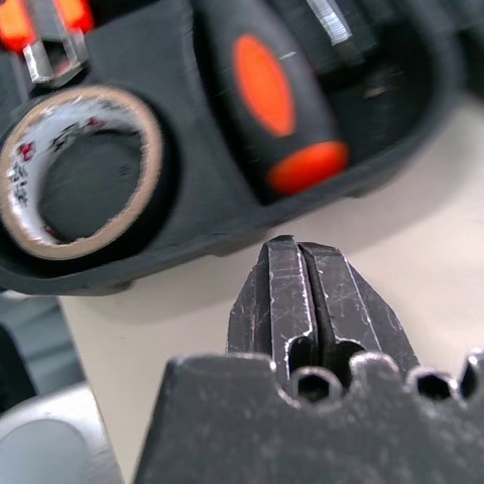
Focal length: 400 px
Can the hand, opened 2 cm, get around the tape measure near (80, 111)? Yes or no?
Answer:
no
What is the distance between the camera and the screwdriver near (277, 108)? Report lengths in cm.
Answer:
I'd estimate 11.1 cm.
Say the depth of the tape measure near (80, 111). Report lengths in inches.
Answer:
Maybe 4.9 in.
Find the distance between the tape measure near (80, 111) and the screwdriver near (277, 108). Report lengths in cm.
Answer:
Roughly 6.4 cm.
